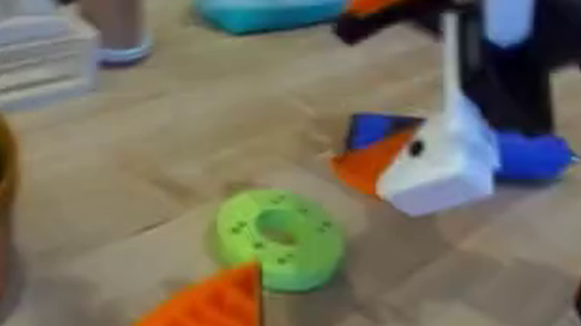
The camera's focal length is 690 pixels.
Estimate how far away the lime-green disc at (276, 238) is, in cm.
46.9
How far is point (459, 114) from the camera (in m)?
0.35
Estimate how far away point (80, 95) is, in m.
0.57
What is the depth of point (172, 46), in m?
0.67
